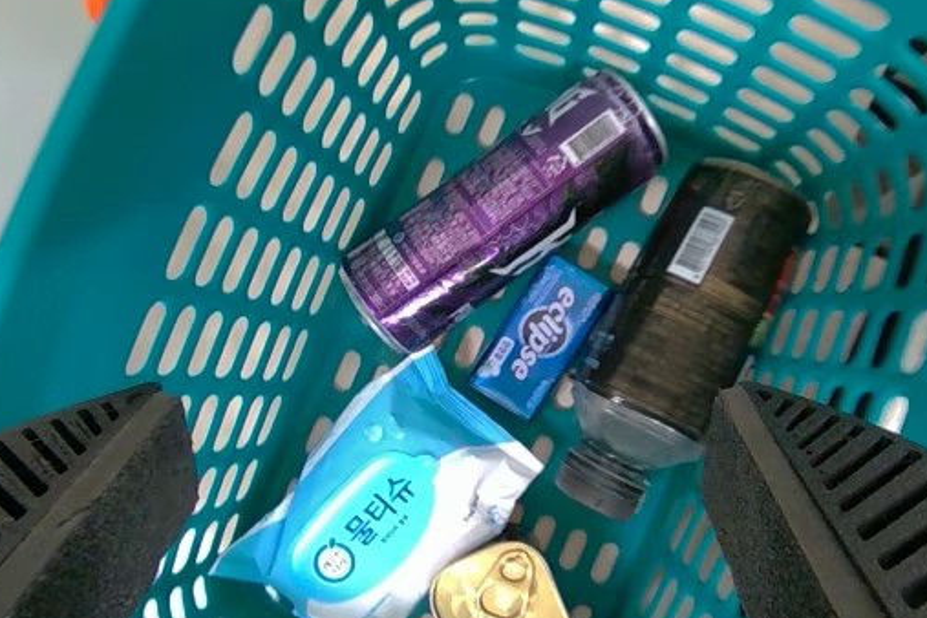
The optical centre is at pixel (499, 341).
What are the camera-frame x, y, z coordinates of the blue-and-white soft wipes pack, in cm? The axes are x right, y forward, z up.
(-3.8, 32.3, -6.2)
